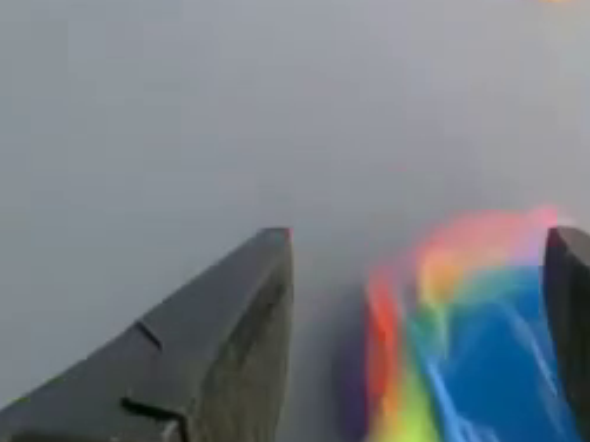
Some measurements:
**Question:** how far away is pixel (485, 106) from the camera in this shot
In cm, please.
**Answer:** Roughly 27.6 cm from the viewpoint.

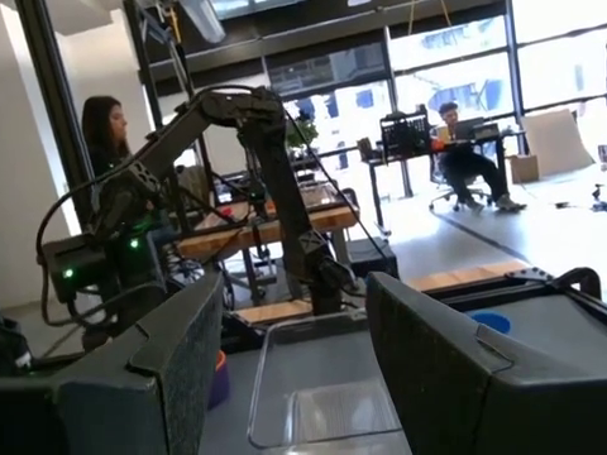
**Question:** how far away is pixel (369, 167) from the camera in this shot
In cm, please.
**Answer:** Roughly 460.5 cm from the viewpoint.

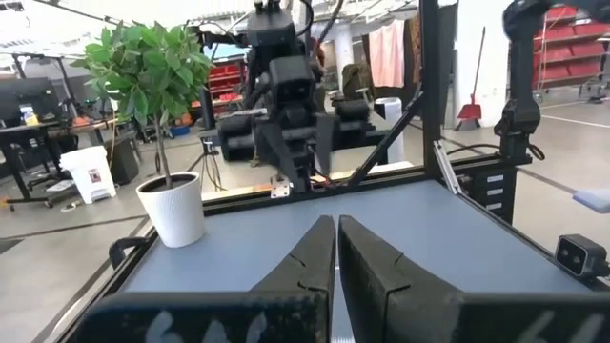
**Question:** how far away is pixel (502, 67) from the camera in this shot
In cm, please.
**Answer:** Roughly 386.6 cm from the viewpoint.

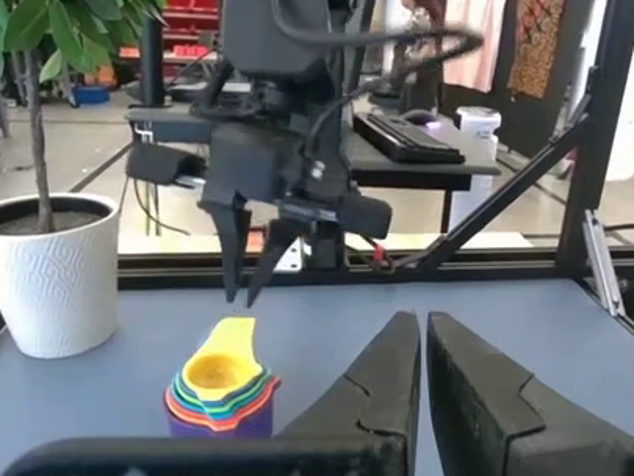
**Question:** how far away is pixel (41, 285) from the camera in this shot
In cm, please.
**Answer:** Roughly 49.3 cm from the viewpoint.

